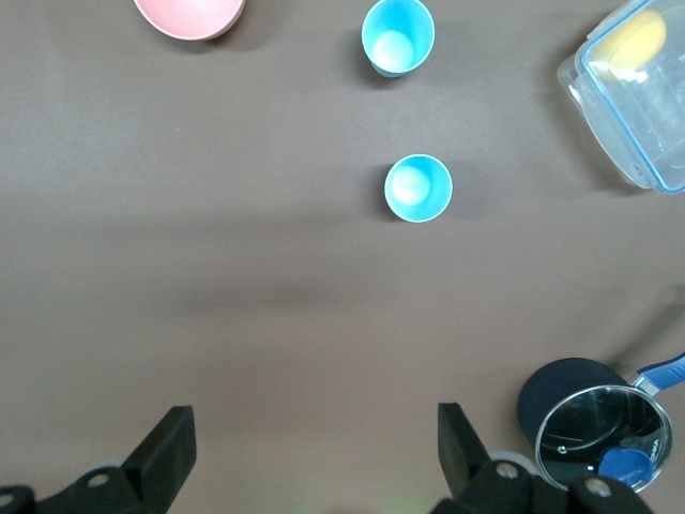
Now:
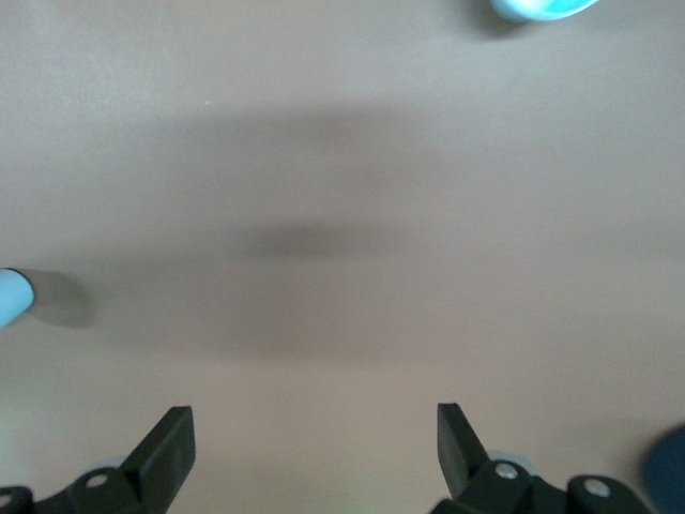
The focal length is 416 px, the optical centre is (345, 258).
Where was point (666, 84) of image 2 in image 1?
[485, 118]
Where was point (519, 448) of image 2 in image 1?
[425, 401]
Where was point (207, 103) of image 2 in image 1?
[177, 129]
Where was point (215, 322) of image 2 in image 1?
[175, 305]
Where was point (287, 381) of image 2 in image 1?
[235, 356]
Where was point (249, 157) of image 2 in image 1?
[208, 169]
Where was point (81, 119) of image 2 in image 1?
[77, 141]
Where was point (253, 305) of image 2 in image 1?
[207, 288]
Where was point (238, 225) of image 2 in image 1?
[197, 221]
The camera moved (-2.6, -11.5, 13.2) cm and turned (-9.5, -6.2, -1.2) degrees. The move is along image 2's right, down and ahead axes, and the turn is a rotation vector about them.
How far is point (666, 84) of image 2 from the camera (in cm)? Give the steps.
Same point in image 1: (485, 118)
Lens distortion: small
With the camera's turn undone = (485, 118) rotated by (9.5, 6.2, 1.2) degrees = (554, 31)
Disparity in x = 554 - 666 = -112 px
Pixels from centre = 554 - 345 = 209 px
Depth = (focal length · move right - pixels from centre · move ahead) / disparity = (416 · (-2.6) - 209 · 13.2) / (-112) = (-1081.6 - 2758.8) / (-112) = -3840.4 / (-112) = 34.3 cm
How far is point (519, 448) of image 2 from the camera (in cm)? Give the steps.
Same point in image 1: (425, 401)
Lens distortion: small
With the camera's turn undone = (425, 401) rotated by (9.5, 6.2, 1.2) degrees = (466, 332)
Disparity in y = 332 - 448 = -116 px
Pixels from centre = 332 - 258 = 74 px
Depth = (focal length · move down - pixels from centre · move ahead) / disparity = (416 · (-11.5) - 74 · 13.2) / (-116) = (-4784 - 976.8) / (-116) = -5760.8 / (-116) = 49.7 cm
